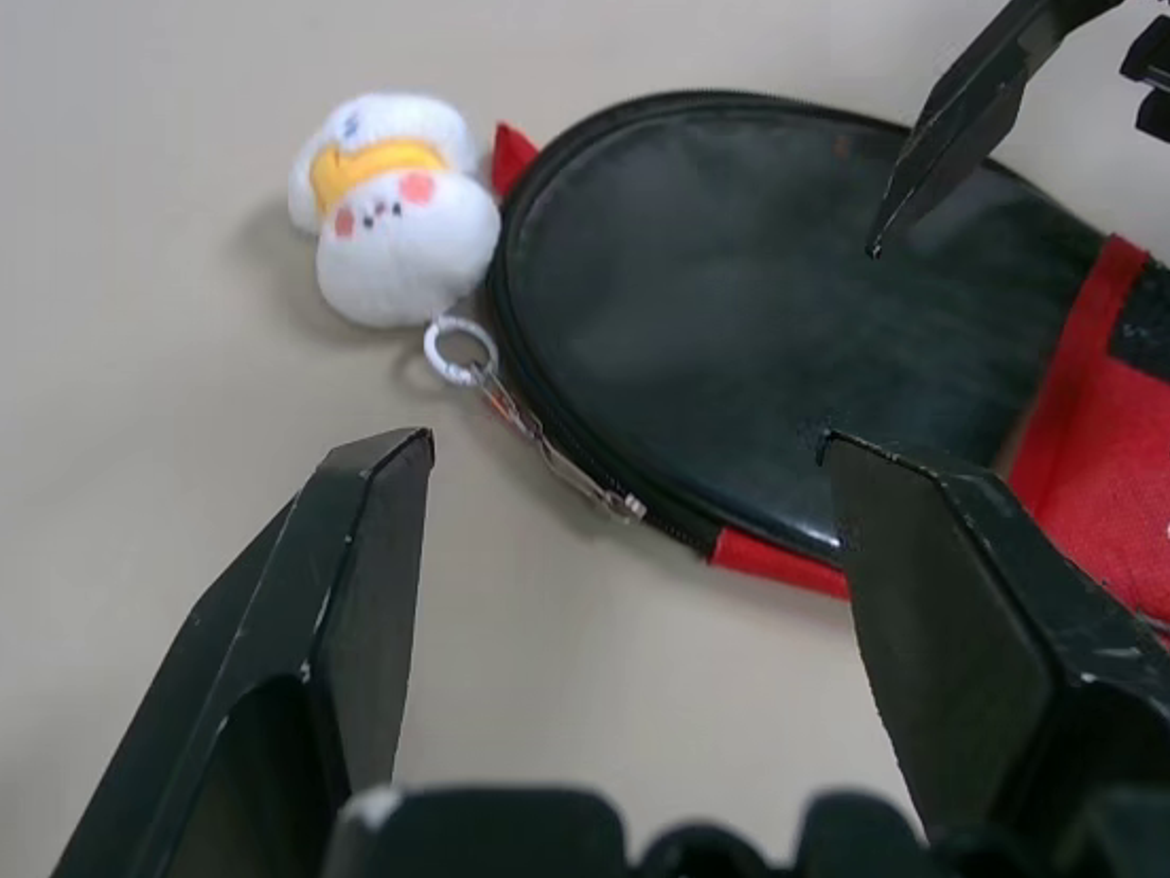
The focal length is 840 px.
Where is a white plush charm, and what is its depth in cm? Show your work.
Position in the image: (401, 217)
Opposite edges: (351, 103), (436, 315)
Span in the image = √((436 - 351)² + (315 - 103)²) = 228 px
Actual span ≈ 5.9 cm
Distance from the camera = focal length · actual span / span in the image = 840 · 5.9 / 228 = 21.7 cm
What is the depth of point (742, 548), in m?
0.188
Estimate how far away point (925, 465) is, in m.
0.081
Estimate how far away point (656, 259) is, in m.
0.231
